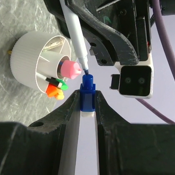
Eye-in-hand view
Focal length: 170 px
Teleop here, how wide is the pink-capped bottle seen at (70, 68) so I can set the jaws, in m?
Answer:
0.05
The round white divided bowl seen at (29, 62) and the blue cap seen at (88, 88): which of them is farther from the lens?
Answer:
round white divided bowl
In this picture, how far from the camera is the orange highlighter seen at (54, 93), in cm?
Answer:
41
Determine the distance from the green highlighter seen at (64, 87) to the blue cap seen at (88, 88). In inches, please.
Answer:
12
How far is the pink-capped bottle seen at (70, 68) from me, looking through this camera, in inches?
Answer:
15
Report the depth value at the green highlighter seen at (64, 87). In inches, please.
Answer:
17
